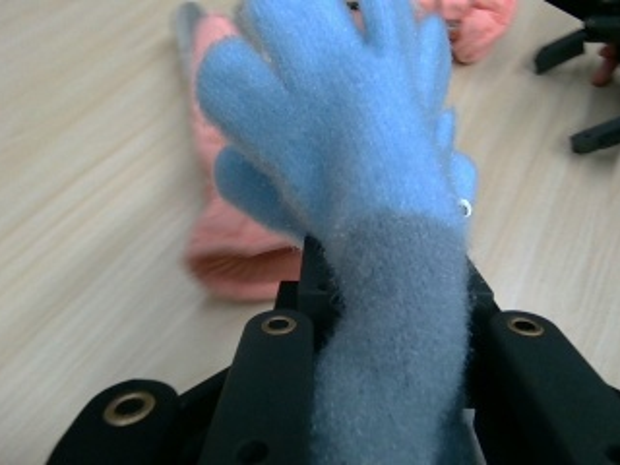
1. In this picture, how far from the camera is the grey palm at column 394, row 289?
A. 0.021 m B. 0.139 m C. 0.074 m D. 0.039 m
C
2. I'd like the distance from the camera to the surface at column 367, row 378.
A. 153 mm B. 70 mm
B
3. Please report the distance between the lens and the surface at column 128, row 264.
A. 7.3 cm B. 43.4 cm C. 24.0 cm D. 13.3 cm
C
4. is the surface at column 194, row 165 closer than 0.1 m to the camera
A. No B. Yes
A
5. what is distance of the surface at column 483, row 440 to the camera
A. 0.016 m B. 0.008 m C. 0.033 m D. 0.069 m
D
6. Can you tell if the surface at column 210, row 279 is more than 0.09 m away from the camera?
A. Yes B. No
A
